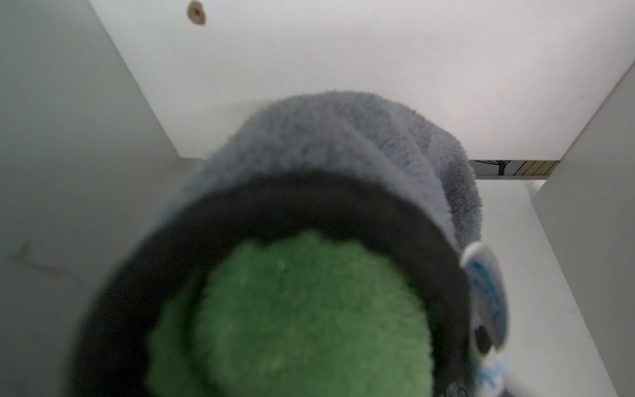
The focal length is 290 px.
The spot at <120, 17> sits 9.1 centimetres from the camera.
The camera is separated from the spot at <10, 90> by 7.0 centimetres.
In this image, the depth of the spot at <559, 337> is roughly 10.9 centimetres.
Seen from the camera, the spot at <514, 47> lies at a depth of 8.7 centimetres.
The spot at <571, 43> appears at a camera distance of 8.4 centimetres.
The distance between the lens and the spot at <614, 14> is 7.7 centimetres.
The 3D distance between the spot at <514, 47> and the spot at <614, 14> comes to 2.8 centimetres.
